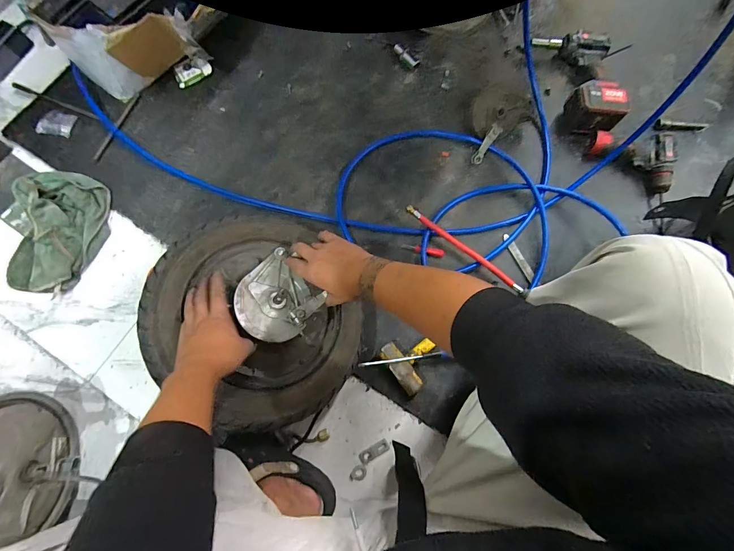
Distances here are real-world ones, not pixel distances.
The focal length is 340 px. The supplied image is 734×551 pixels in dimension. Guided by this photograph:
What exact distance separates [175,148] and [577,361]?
925mm

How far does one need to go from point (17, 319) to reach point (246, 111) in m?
0.690

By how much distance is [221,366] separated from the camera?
1.476ft

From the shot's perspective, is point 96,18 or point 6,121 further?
point 6,121

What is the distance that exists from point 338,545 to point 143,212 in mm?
770

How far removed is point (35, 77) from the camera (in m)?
0.850

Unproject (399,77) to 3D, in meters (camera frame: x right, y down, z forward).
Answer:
(0.083, -0.505, 0.871)

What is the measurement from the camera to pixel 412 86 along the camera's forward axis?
0.871 m

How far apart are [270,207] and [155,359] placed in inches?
15.88

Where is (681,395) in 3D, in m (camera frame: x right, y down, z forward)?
(0.172, 0.065, 0.186)

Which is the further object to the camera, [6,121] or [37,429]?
[6,121]

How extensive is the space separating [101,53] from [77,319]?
1.914ft

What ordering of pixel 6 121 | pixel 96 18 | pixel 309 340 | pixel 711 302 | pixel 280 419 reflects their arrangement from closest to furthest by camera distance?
pixel 711 302, pixel 280 419, pixel 309 340, pixel 96 18, pixel 6 121

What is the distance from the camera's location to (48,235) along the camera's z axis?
2.404ft

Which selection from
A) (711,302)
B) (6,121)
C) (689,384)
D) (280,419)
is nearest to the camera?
(689,384)

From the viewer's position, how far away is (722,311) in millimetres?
272

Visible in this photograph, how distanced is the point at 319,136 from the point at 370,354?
0.536m

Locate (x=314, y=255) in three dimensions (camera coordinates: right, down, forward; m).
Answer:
(-0.084, -0.032, 0.539)

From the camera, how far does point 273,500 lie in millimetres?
545

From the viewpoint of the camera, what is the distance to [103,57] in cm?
75.3

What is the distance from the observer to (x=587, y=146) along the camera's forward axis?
2.708 feet

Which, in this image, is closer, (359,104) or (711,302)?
(711,302)

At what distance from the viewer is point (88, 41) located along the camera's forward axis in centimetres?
72.3
